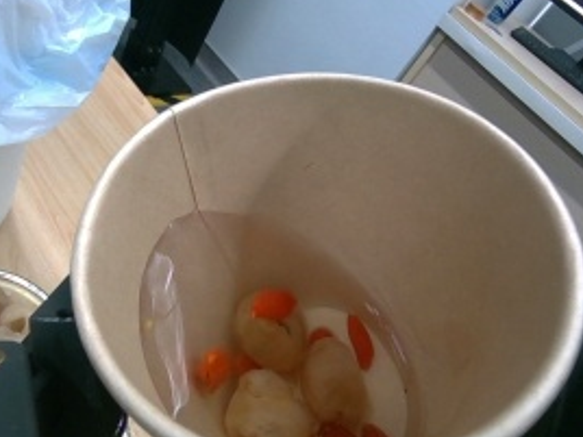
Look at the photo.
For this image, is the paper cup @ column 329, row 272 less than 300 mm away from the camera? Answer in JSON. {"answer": true}
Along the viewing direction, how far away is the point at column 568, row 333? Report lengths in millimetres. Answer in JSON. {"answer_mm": 65}
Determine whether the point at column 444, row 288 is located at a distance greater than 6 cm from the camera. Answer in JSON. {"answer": true}
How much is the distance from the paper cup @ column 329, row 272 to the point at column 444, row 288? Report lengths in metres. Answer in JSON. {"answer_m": 0.04}
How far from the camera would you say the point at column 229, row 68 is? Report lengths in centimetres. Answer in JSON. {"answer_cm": 182}
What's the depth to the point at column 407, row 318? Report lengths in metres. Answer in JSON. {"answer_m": 0.12}
